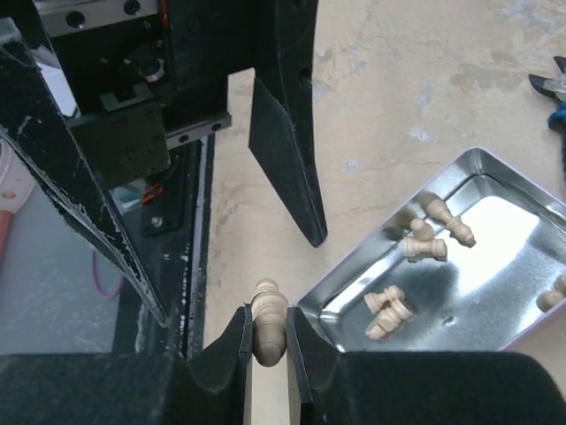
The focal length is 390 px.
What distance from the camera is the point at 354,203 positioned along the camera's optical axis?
37.1cm

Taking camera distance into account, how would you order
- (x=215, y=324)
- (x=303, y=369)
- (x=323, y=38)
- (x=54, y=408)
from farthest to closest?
(x=323, y=38), (x=215, y=324), (x=303, y=369), (x=54, y=408)

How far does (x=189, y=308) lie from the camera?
430 mm

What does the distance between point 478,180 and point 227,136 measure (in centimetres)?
30.5

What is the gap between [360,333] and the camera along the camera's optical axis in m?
0.322

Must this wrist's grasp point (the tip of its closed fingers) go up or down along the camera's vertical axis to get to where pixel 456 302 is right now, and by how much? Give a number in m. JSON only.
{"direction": "down", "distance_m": 0.031}

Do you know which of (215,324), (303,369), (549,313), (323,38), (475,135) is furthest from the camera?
(323,38)

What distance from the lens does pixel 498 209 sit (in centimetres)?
30.1

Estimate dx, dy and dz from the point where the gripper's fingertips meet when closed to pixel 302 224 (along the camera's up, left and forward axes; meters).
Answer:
(0.032, -0.015, 0.051)

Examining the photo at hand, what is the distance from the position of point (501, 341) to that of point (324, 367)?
0.808 feet

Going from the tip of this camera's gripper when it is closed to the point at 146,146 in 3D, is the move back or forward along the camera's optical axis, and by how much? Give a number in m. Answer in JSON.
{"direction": "forward", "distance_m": 0.040}

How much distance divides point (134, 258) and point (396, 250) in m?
0.237

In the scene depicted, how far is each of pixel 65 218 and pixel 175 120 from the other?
7.9 cm

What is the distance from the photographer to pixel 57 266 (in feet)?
1.924

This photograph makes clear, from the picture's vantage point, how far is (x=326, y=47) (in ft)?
1.520

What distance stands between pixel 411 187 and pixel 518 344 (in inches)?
5.86

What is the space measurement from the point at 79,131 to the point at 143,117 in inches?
1.08

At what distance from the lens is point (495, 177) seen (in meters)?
0.301

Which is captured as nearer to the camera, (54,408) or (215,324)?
(54,408)

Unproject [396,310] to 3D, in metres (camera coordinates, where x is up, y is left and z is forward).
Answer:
(-0.076, -0.089, 0.300)

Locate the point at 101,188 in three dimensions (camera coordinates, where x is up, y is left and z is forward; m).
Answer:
(0.009, 0.069, 0.143)

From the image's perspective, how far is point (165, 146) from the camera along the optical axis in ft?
0.633

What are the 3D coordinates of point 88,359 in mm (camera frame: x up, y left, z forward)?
(-13, 17, 33)

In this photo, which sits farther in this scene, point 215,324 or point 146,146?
point 215,324

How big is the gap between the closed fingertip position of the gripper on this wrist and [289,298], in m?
0.229

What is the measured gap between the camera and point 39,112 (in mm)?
123

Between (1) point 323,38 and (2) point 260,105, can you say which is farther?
(1) point 323,38
